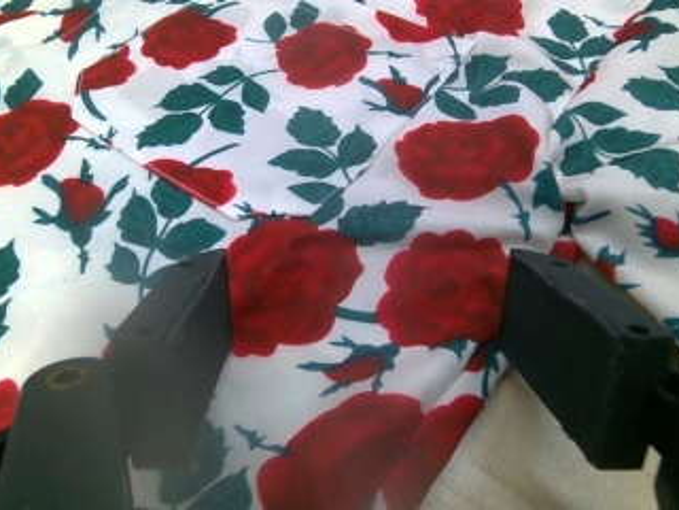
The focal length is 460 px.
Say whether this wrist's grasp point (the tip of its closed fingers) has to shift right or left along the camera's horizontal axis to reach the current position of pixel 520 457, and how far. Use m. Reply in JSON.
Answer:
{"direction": "right", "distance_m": 0.030}

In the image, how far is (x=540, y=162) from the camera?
0.376 feet

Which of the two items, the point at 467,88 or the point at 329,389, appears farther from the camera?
the point at 467,88

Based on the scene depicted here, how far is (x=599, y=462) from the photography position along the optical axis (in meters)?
0.065

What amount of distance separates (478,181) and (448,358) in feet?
0.154

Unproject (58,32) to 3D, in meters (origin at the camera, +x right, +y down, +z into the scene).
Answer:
(-0.099, -0.078, 0.158)

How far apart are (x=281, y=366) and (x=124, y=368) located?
0.041m

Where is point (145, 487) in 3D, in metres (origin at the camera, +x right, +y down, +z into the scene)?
(-0.033, 0.039, 0.076)

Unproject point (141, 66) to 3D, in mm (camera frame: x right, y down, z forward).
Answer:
(-65, -62, 149)

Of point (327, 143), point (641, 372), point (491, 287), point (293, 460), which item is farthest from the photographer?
point (327, 143)

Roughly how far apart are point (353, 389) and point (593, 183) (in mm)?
75

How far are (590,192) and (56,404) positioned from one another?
0.376 ft

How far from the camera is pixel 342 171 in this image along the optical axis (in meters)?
0.124

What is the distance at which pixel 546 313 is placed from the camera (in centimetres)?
7.5

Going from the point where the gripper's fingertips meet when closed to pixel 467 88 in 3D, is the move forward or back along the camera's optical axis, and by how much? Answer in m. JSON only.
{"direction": "forward", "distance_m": 0.028}

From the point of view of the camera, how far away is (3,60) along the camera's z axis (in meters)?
0.149

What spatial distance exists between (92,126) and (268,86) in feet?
0.178

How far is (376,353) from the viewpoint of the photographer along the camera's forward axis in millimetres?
99

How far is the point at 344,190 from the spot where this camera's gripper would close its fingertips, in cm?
2.5

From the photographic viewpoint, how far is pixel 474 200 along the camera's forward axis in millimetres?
115

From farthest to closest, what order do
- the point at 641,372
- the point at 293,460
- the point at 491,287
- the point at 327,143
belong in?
1. the point at 327,143
2. the point at 491,287
3. the point at 293,460
4. the point at 641,372

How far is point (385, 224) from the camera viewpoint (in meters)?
0.115

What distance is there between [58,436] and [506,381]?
3.20 inches

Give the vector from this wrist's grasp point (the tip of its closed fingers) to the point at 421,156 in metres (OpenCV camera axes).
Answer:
(0.016, -0.033, 0.012)

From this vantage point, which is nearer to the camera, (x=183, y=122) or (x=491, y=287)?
(x=491, y=287)

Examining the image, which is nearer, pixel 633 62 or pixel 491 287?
pixel 491 287

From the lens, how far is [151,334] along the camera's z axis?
0.064 meters
